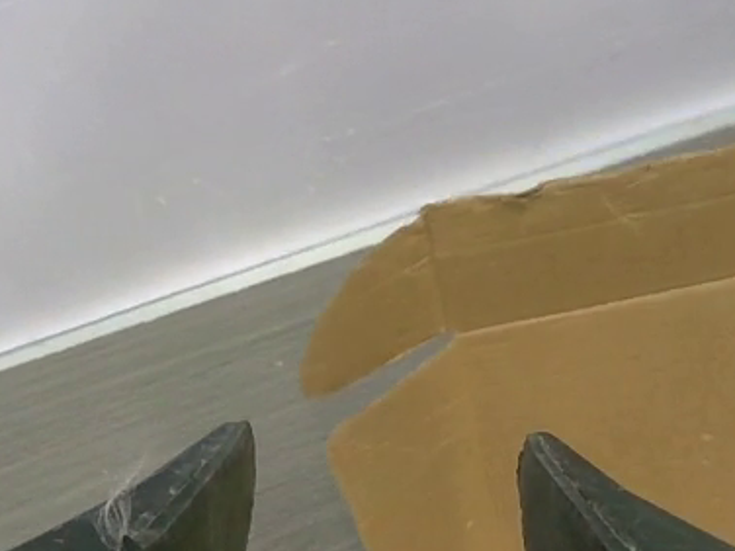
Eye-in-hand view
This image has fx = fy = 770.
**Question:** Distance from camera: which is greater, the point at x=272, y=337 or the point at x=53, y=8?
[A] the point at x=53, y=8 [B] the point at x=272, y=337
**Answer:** B

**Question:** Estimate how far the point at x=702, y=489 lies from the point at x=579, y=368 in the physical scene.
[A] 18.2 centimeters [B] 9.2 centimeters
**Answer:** B

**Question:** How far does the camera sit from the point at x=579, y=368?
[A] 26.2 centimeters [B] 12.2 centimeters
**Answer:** A

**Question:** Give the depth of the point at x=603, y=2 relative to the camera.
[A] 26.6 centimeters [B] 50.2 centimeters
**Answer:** B

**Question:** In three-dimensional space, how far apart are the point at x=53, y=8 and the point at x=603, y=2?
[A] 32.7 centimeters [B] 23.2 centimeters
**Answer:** A

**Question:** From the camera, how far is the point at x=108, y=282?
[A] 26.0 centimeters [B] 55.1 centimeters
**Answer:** B

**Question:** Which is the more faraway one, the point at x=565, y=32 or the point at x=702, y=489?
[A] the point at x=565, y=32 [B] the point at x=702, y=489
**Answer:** A

